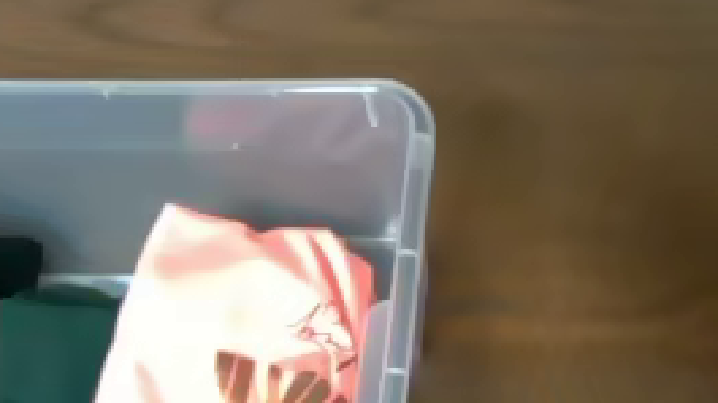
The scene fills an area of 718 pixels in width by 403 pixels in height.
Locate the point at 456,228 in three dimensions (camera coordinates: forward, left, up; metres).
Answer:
(0.511, -0.058, -0.016)

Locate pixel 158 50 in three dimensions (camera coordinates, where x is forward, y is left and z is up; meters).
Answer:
(0.626, 0.131, 0.102)

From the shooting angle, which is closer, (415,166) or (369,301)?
(415,166)

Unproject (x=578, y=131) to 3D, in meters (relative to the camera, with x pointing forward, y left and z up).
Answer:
(0.527, -0.135, 0.043)

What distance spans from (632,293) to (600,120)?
117 mm

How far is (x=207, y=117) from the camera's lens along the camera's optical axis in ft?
1.439

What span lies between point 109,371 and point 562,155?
274 millimetres

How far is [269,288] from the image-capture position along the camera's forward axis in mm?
441

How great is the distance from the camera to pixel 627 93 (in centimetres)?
53.3

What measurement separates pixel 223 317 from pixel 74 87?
12.7cm

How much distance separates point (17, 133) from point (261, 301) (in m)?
0.150

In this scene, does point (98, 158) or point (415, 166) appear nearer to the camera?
point (415, 166)

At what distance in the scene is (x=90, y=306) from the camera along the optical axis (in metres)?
0.467

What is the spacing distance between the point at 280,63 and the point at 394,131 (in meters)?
0.195

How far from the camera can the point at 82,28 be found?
65.0cm

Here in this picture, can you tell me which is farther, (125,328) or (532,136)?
(532,136)

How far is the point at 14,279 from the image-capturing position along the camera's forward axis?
19.45 inches

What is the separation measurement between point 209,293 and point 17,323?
3.87 inches

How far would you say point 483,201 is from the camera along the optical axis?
20.35 inches

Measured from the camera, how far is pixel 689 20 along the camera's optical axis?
55.1 cm

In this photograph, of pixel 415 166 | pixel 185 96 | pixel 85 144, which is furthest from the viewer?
pixel 85 144

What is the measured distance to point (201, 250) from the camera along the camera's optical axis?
45.4 centimetres

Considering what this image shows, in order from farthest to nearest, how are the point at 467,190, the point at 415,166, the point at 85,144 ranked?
the point at 467,190
the point at 85,144
the point at 415,166
